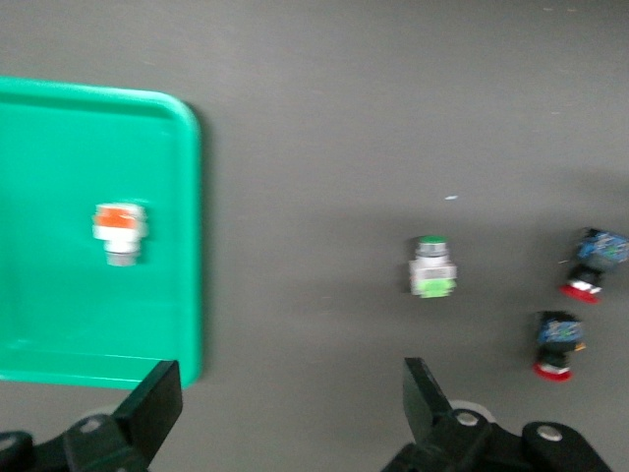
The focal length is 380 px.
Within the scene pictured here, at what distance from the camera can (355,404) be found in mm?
484

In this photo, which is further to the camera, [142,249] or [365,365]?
[365,365]

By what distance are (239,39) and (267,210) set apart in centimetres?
17.0

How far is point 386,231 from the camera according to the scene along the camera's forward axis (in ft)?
1.378

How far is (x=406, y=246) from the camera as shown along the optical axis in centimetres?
42.5

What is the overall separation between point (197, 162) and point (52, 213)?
0.182 meters

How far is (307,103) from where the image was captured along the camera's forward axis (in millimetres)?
382

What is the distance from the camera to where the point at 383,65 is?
1.221ft

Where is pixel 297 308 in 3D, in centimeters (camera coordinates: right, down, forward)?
(-2.4, 7.9, 44.6)

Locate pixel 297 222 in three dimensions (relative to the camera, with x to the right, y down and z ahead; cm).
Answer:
(-2.2, -1.9, 41.7)

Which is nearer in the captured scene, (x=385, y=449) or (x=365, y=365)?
(x=365, y=365)

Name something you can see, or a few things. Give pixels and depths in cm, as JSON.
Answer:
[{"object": "green-faced button", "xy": [431, 267], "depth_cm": 40.3}, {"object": "green tray", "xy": [59, 324], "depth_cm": 45.1}, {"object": "orange-faced white button", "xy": [120, 231], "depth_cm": 38.9}]

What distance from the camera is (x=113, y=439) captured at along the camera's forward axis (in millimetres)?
99

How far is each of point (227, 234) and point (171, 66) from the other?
17.7cm

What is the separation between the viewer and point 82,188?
0.406 meters

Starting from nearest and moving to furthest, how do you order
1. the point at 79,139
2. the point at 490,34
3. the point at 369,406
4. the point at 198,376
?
the point at 490,34, the point at 79,139, the point at 198,376, the point at 369,406

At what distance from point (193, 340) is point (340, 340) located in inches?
6.72

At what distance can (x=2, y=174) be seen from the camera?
1.317 feet
